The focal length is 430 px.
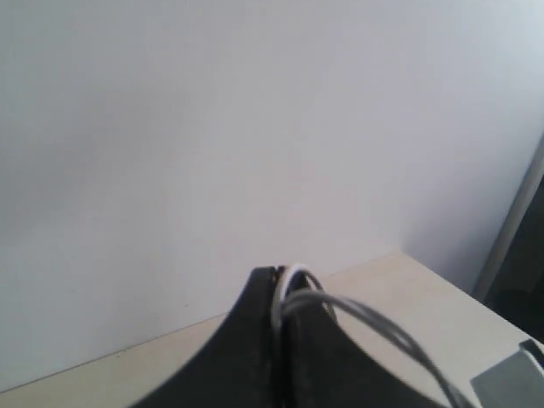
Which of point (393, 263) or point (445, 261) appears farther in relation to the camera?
point (445, 261)

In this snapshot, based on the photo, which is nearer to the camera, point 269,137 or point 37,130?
point 37,130

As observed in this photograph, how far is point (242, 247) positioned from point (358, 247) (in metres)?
0.30

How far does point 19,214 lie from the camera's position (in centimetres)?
43.4

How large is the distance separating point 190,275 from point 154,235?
10.2cm

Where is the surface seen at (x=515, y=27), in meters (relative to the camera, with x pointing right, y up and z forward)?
(0.469, 0.341, 0.819)

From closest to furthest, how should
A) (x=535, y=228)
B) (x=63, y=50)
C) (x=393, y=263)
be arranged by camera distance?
(x=63, y=50) → (x=393, y=263) → (x=535, y=228)

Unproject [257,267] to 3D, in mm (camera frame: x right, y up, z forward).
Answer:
(-24, -103, 702)

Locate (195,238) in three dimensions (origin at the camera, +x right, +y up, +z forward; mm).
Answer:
(-105, -48, 590)

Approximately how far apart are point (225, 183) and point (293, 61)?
182 mm

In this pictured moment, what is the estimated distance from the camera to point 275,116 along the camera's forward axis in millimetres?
568

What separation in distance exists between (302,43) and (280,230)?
11.56 inches

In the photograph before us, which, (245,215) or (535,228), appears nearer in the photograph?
(245,215)

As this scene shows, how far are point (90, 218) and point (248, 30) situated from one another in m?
0.28

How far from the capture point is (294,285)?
0.10 m

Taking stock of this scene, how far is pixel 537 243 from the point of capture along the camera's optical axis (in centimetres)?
225.1

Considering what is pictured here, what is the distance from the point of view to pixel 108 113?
43.5 cm

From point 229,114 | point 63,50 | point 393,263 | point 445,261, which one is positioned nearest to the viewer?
point 63,50

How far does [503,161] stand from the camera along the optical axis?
109.0cm

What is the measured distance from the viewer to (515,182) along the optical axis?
1209 mm

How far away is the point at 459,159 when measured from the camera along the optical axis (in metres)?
0.94

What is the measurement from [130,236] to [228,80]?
22.2cm

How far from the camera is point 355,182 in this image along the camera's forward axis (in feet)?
2.46
